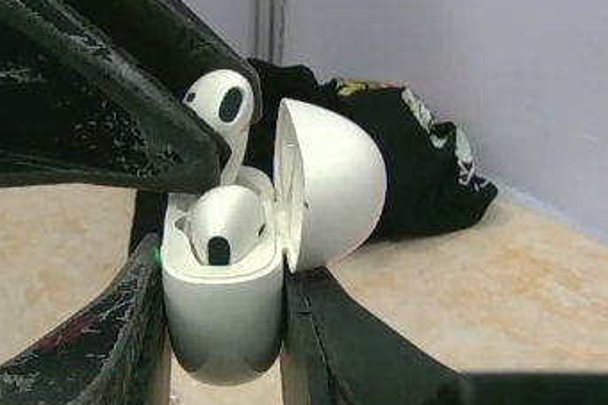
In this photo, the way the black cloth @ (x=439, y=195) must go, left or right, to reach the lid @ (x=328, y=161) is left.
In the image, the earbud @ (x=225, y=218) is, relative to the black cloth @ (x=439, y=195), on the left.
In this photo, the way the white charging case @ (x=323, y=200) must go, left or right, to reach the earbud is left.
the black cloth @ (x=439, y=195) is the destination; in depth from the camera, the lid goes farther
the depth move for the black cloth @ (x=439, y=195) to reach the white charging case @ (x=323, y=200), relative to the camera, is closer
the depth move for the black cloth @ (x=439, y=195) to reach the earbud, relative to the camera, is closer
